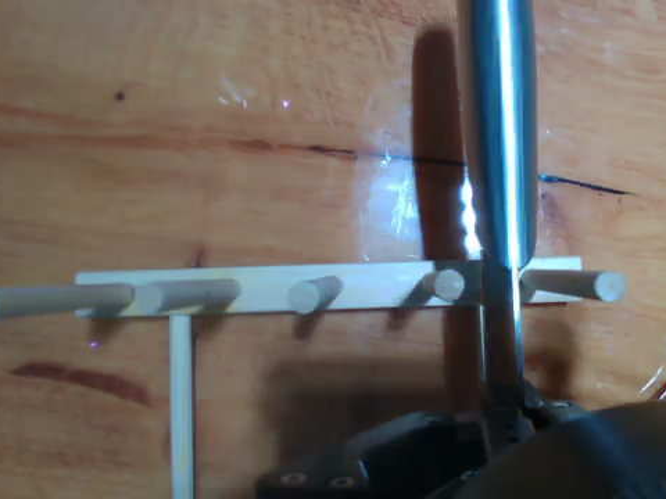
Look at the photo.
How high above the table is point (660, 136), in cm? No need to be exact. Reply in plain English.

It's 0 cm up.

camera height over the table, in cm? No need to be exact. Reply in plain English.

It's 32 cm up.

